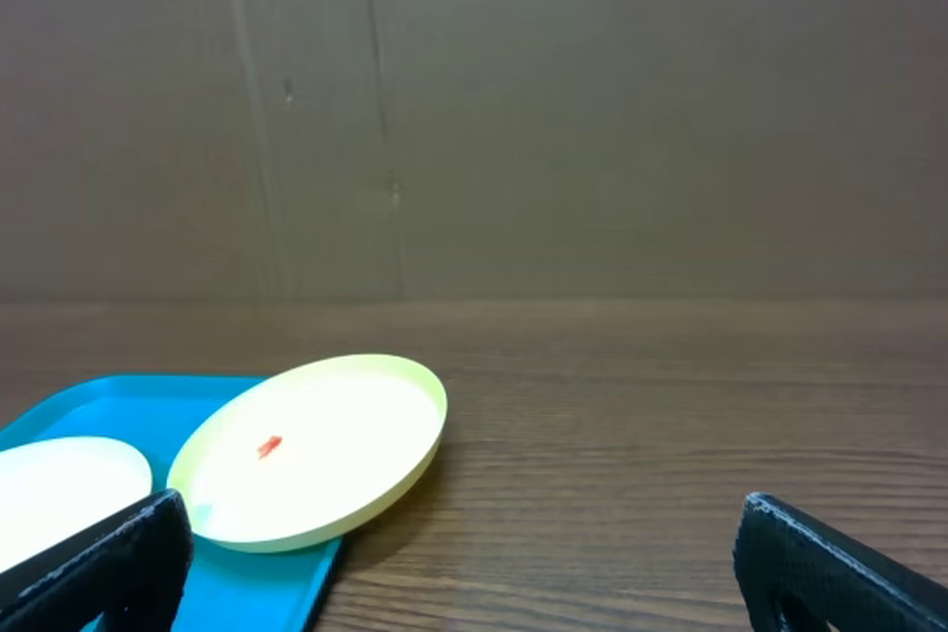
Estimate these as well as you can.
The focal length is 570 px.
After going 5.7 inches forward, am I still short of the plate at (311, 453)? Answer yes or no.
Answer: yes
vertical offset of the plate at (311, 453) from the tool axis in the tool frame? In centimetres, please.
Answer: 18.0 centimetres down
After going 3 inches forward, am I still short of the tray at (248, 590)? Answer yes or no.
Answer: yes
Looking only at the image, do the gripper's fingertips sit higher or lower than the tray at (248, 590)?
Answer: higher
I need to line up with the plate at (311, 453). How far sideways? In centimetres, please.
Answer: 10.4 centimetres left
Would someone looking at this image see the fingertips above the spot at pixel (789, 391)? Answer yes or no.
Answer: no
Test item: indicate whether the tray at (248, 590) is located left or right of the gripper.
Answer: left
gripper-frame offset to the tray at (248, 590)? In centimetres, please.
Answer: 11.4 centimetres left, then 18.9 centimetres down, then 14.1 centimetres forward
